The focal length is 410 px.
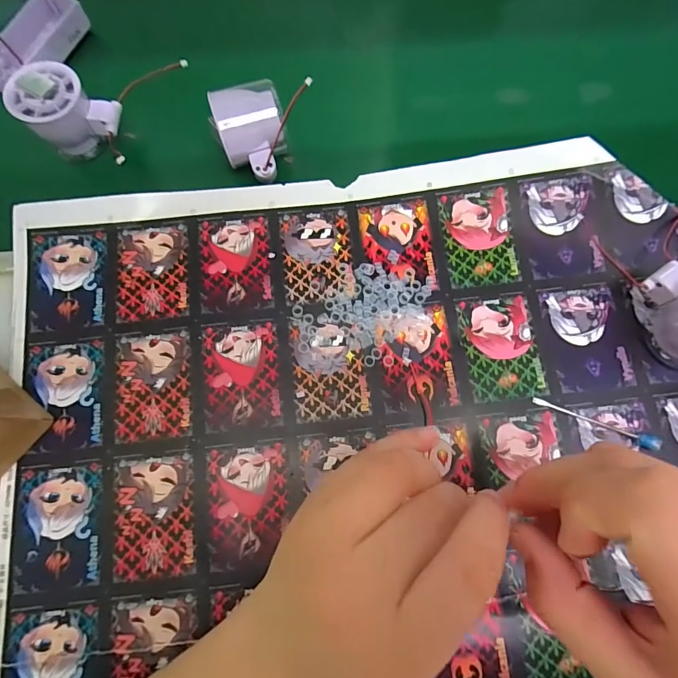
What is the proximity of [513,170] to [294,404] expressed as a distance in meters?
0.259

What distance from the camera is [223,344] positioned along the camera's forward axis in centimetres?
31.4

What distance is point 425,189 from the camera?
0.343 meters

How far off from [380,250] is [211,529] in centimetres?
24.5

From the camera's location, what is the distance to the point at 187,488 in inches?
11.39

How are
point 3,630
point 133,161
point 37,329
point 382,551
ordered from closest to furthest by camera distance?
point 382,551
point 3,630
point 37,329
point 133,161

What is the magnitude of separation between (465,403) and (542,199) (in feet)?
0.590

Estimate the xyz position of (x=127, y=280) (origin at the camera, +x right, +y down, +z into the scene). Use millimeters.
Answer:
(-171, -47, 329)

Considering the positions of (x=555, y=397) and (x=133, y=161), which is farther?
(x=133, y=161)

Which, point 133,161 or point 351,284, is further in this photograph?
point 133,161

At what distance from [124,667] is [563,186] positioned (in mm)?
470

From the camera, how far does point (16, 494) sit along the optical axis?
11.39 inches

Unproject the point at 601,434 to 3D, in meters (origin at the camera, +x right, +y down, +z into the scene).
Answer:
(0.193, 0.070, 0.299)

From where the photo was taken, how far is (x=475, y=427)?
30.0cm

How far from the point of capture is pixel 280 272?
0.330 m

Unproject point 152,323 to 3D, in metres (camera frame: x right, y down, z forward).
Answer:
(-0.146, -0.012, 0.319)

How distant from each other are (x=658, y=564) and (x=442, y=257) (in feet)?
0.852

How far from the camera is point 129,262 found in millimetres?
332

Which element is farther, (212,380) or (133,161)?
(133,161)

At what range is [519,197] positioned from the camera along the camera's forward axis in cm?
33.3

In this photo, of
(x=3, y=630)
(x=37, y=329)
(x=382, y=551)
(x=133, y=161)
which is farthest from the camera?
(x=133, y=161)

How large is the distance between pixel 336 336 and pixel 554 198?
0.212m

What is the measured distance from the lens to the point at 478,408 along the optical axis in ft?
0.993
